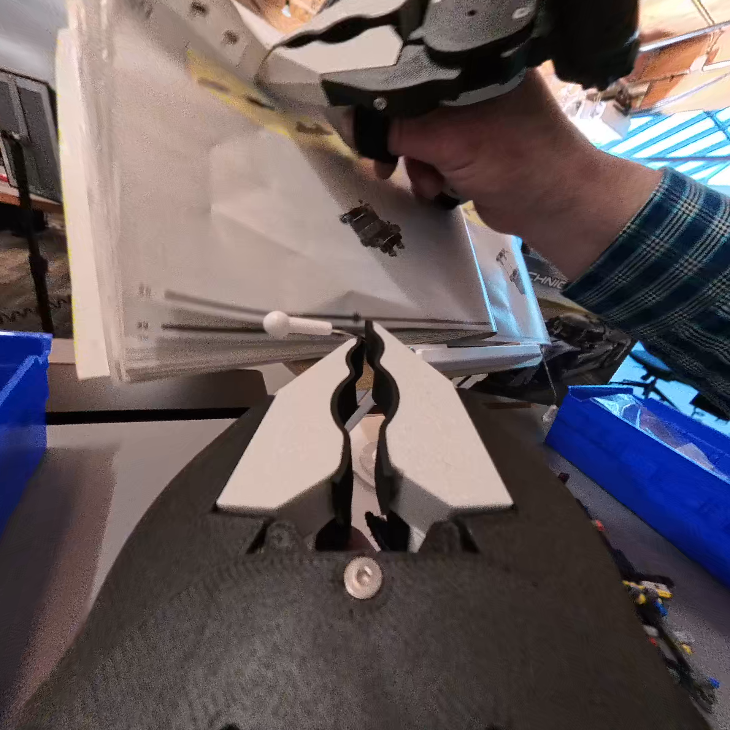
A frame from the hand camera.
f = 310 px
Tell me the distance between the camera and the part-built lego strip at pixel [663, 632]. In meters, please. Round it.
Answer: 0.25 m
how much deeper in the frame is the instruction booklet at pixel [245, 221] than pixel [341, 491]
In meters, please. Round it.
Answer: 0.08 m
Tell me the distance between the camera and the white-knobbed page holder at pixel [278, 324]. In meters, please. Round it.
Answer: 0.14 m
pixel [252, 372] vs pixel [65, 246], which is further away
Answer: pixel [65, 246]
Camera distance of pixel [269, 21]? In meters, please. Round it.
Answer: 4.63 m
